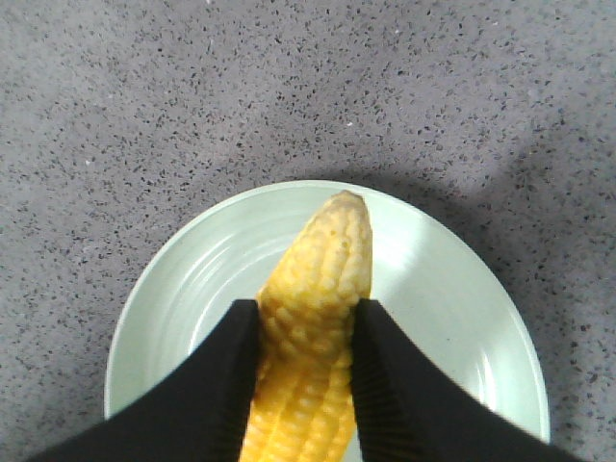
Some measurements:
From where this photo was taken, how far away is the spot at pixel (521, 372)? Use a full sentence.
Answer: In this image, the depth of the spot at pixel (521, 372) is roughly 7.3 in.
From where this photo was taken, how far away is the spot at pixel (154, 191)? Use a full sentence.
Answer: In this image, the depth of the spot at pixel (154, 191) is roughly 10.1 in.
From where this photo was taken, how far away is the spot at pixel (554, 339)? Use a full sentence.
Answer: In this image, the depth of the spot at pixel (554, 339) is roughly 8.1 in.
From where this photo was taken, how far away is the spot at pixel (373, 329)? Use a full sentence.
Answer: In this image, the depth of the spot at pixel (373, 329) is roughly 3.9 in.
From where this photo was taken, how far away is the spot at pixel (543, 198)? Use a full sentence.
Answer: In this image, the depth of the spot at pixel (543, 198) is roughly 8.3 in.
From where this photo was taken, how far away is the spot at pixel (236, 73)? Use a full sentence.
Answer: In this image, the depth of the spot at pixel (236, 73) is roughly 10.0 in.
